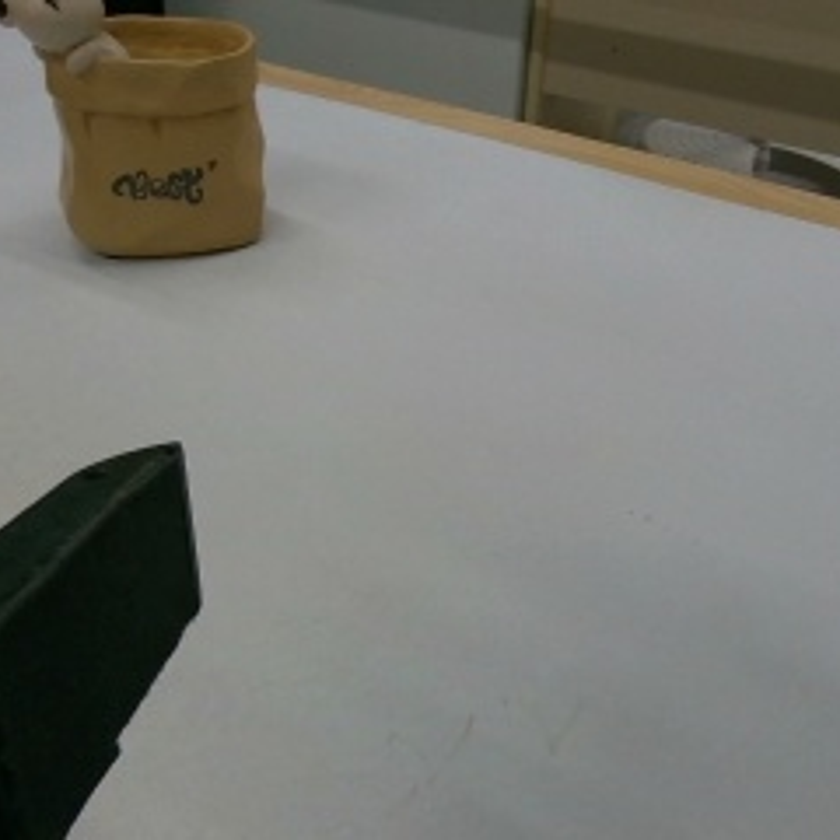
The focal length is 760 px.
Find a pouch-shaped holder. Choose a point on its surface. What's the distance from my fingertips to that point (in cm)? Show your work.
Where the fingertips would meet: pixel (538, 463), depth ≈ 11.2 cm
Pouch-shaped holder: pixel (162, 162), depth ≈ 28.2 cm
Ahead = object depth - fingertip depth = 28.2 - 11.2 = 17.0 cm
Right of the fingertips ≈ -12.6 cm
Down from the fingertips ≈ -10.2 cm
Total distance = sqrt(ahead^2 + right^2 + down^2) = sqrt(17.0^2 + (-12.6)^2 + (-10.2)^2) = 23.5 cm
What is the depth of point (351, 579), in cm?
19.2
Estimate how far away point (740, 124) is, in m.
1.35
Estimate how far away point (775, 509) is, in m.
0.22
